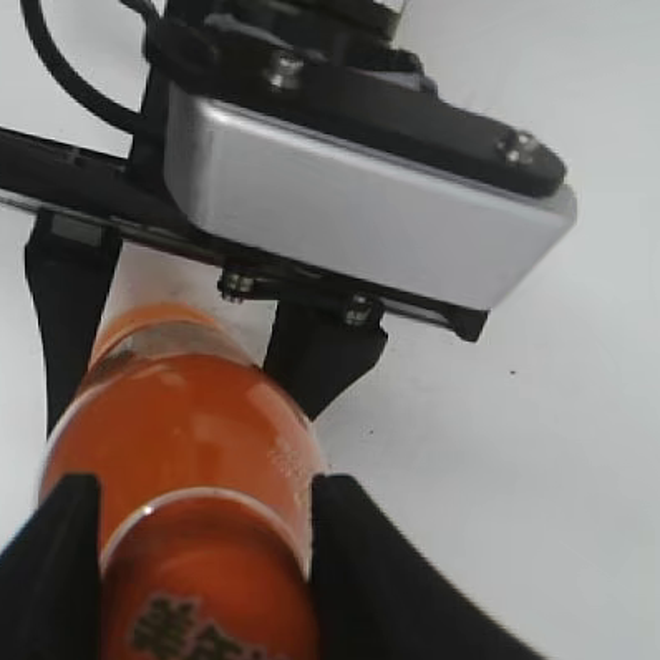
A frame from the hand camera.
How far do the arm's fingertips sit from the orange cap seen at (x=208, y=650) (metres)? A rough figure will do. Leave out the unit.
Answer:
0.02
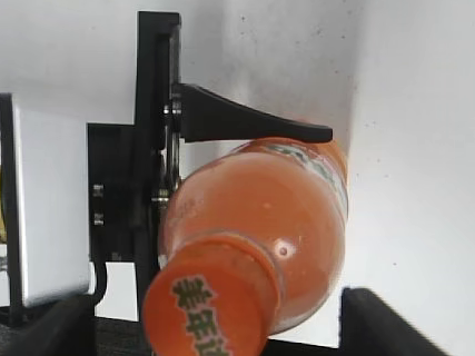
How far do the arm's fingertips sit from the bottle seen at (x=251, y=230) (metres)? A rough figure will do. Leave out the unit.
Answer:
0.04
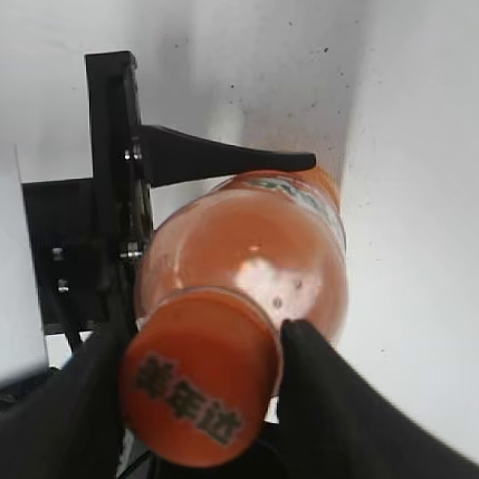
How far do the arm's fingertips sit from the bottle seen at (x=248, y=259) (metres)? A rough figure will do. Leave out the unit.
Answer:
0.03
